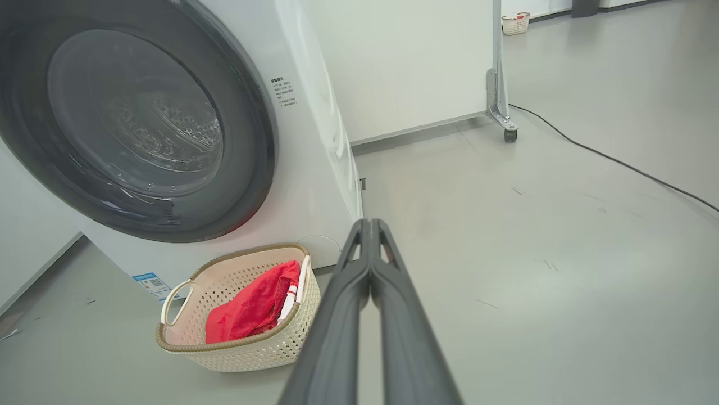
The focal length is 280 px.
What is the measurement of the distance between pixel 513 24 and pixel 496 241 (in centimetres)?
260.0

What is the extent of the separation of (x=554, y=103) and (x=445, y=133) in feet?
1.53

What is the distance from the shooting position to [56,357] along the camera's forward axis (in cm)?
67.4

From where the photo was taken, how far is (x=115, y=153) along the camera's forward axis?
51.3cm

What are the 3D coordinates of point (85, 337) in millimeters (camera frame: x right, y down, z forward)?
(-736, 365, 711)

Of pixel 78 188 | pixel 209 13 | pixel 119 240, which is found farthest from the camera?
pixel 119 240

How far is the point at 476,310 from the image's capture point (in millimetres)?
507

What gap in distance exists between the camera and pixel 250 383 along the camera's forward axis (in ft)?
1.65

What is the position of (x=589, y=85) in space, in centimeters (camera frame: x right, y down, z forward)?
(100.2, -50.3, 114.8)

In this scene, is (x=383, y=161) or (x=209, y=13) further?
(x=383, y=161)

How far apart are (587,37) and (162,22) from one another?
8.024 ft

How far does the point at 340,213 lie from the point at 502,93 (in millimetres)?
851

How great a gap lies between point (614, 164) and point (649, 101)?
1.591 ft

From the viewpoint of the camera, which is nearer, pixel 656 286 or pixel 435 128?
pixel 656 286

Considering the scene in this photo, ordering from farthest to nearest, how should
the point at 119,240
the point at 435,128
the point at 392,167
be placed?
the point at 435,128
the point at 392,167
the point at 119,240

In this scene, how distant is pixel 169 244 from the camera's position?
23.21 inches

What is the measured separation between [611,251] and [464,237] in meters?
0.28

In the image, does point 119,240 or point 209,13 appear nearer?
point 209,13

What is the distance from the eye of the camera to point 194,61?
0.38 m

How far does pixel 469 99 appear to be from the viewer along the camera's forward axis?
102.9 centimetres

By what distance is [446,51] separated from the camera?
36.60 inches

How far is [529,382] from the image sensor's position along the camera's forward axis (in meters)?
0.40

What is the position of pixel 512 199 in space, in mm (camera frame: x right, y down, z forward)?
(408, -7, 723)
